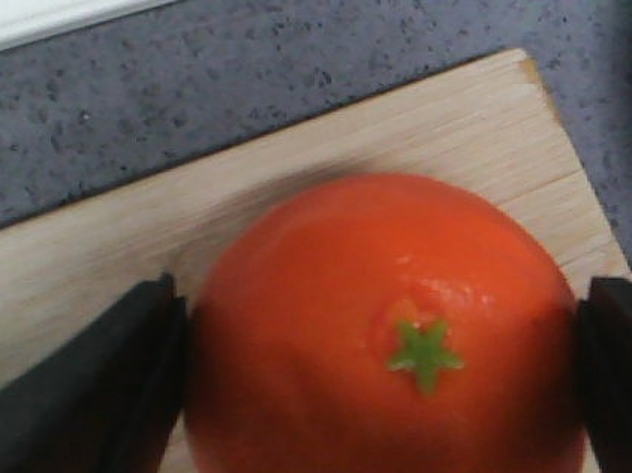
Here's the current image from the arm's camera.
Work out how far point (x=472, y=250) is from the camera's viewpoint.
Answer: approximately 10.9 centimetres
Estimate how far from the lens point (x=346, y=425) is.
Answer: approximately 10.1 centimetres
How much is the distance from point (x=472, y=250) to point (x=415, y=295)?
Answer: approximately 1.3 centimetres
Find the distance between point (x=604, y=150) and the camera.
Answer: approximately 19.0 centimetres
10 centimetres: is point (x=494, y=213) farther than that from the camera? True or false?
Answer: true
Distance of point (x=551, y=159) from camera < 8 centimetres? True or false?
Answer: false
